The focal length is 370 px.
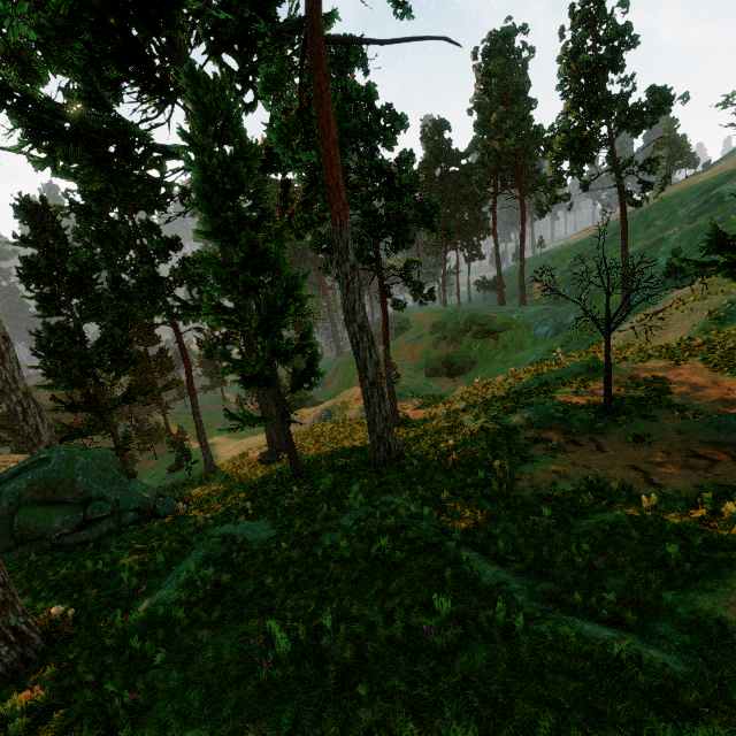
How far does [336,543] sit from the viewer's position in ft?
25.3

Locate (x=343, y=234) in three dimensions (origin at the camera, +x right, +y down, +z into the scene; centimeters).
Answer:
(-88, -476, 1306)

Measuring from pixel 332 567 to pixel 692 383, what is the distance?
14.7 m

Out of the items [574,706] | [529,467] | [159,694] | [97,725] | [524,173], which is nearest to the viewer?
[574,706]

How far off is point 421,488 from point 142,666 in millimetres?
7027

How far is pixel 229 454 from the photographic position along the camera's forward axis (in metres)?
40.2

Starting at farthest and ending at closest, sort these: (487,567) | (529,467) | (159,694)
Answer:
(529,467) → (487,567) → (159,694)

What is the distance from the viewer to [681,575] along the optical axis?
576cm

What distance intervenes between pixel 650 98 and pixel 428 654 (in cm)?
3459

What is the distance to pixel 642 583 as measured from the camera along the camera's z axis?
5.85 metres

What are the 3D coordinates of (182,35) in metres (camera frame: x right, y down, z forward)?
(-11.27, -20.20, 22.33)

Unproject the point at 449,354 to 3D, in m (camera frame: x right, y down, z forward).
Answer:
(11.70, -1.91, 53.12)

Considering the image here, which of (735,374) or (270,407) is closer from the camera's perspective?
(735,374)

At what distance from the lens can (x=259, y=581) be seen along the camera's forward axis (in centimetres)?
726

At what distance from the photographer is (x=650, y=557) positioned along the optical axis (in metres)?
6.37

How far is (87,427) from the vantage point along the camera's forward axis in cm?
3188

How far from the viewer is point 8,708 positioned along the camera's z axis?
4.91 meters

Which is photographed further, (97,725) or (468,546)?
(468,546)

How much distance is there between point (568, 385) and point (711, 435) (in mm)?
6542

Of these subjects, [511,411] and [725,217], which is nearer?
[511,411]

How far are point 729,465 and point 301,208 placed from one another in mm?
20857

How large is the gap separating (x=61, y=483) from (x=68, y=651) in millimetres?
10790

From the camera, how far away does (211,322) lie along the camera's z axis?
49.3 feet
